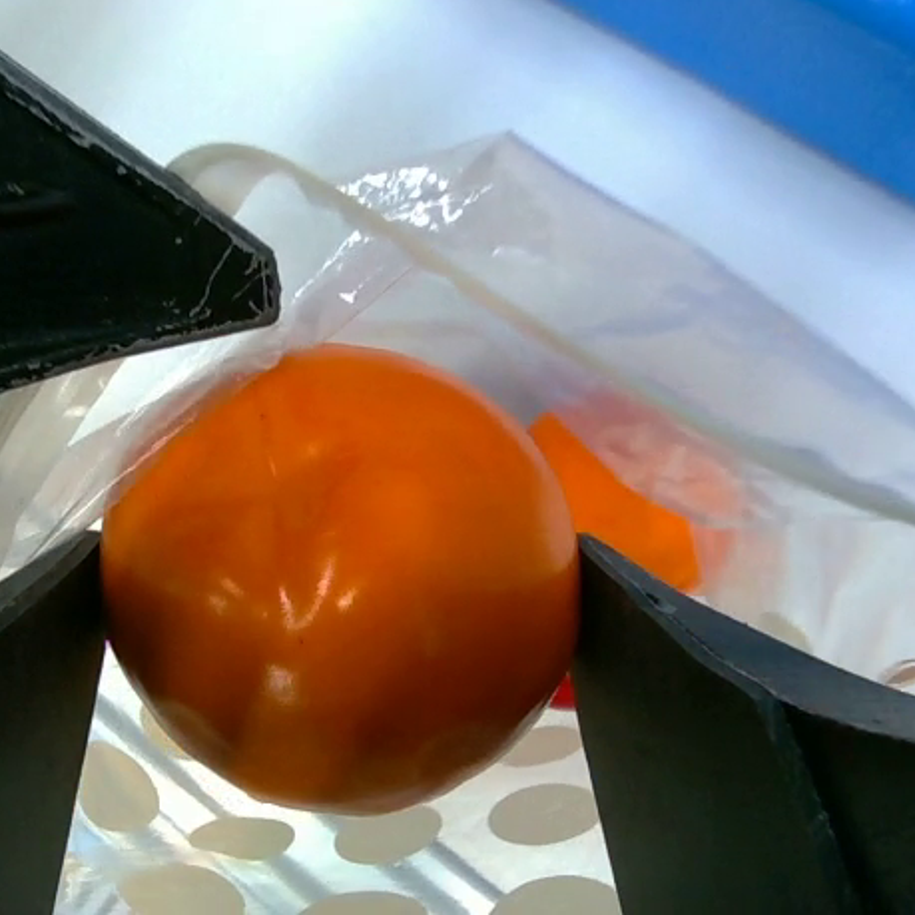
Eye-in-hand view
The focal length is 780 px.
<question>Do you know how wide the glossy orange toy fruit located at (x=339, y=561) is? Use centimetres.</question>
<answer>roughly 7.1 cm</answer>
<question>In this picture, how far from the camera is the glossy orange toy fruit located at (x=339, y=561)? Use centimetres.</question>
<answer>It's 10.3 cm away.</answer>
